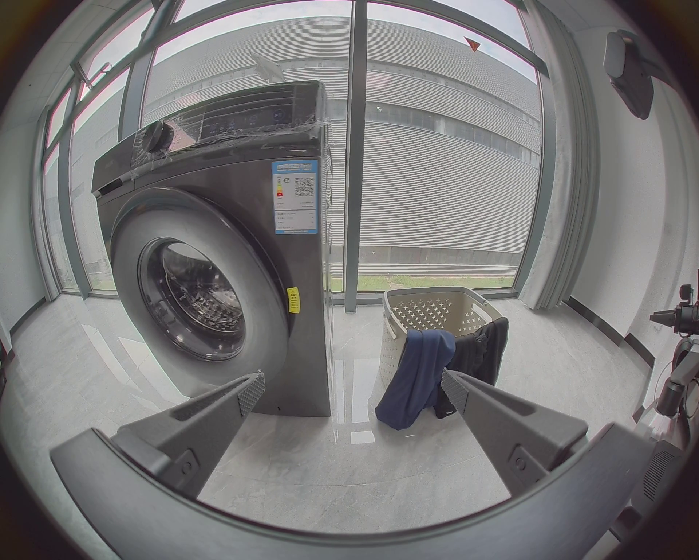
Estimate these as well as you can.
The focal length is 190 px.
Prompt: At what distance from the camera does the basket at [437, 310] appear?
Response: 718 mm

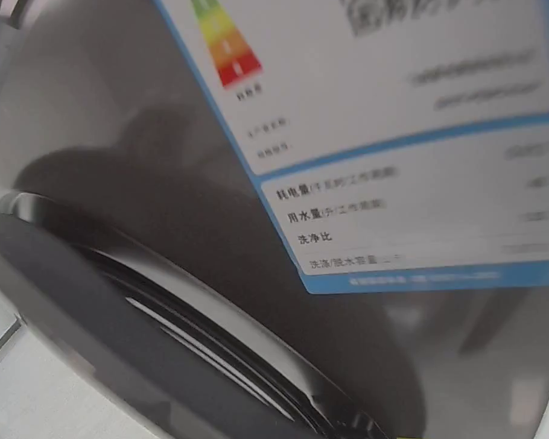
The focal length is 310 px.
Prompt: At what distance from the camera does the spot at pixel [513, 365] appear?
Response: 65 mm

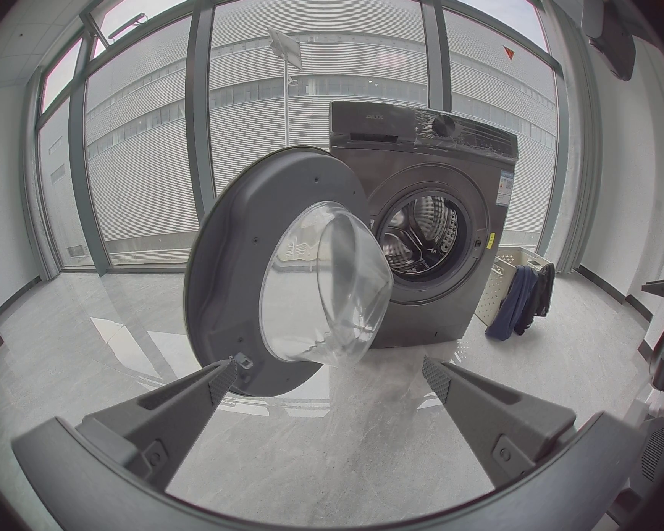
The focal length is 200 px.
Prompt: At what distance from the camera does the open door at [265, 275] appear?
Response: 232 mm

